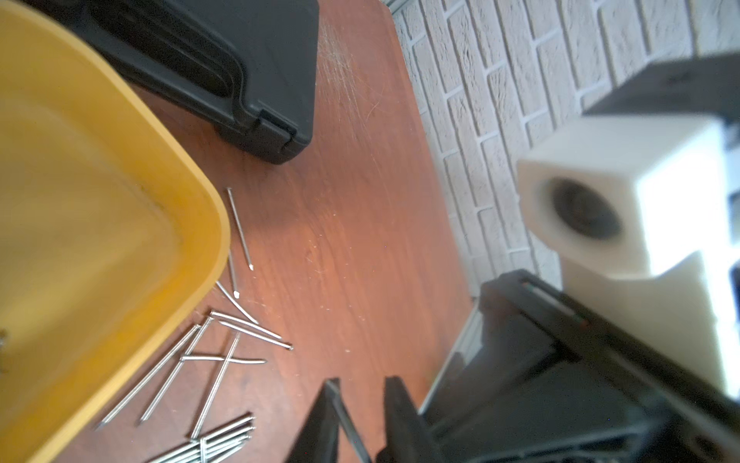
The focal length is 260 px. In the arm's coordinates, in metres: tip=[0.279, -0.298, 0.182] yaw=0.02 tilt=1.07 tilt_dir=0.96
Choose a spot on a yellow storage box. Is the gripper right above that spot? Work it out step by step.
Yellow storage box: pixel (114, 222)
Going straight down, the gripper lands at: (208, 356)
Gap right in the image ≈ -0.074 m
Gap up in the image ≈ 0.084 m
Image right, in the arm's axes = (cos(yaw), sin(yaw)) = (cos(0.02), sin(0.02)) = (1.000, 0.020)
Image up, in the arm's axes = (-sin(yaw), cos(yaw)) = (-0.020, 1.000)
Move = gap right × image right + gap up × image up = -0.074 × (1.000, 0.020) + 0.084 × (-0.020, 1.000) = (-0.076, 0.083) m
New position = tip + move = (0.279, -0.298) + (-0.076, 0.083) = (0.203, -0.215) m
Distance to move = √((-0.076)² + 0.083²) = 0.113 m
Lined up (within 0.02 m)? 0.113 ≥ 0.02, so no
